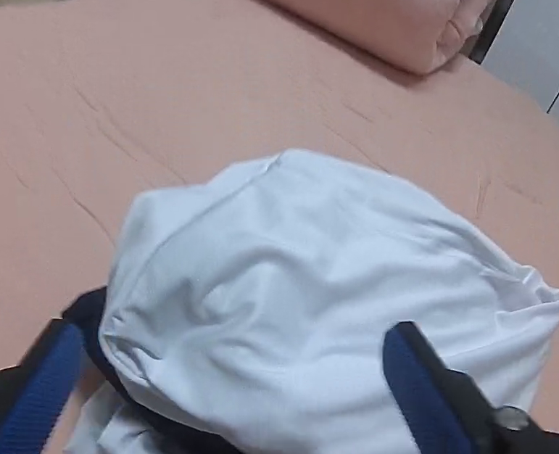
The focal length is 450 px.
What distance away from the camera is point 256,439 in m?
0.156

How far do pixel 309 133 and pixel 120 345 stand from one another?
1.384 feet

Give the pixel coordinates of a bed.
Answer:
(164, 114)

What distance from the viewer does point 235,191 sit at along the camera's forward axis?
8.03 inches

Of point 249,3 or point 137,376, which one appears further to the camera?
point 249,3

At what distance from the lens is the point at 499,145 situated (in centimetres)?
78.3

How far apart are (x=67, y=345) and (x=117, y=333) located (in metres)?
0.069

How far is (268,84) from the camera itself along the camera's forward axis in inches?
24.10

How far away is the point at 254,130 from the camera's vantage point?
50.6cm

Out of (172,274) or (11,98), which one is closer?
(172,274)

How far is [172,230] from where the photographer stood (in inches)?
7.23

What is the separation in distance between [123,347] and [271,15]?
87.6 centimetres

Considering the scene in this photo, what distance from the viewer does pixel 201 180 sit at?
1.352 feet

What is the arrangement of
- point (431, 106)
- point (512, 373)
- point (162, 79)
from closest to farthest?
point (512, 373)
point (162, 79)
point (431, 106)

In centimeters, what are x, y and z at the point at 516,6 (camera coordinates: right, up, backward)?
(120.5, 105.6, -179.3)

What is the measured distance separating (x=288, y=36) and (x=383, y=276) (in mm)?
721

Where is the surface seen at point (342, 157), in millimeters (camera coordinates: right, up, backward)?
(77, 82, -531)

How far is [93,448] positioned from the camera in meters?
0.196
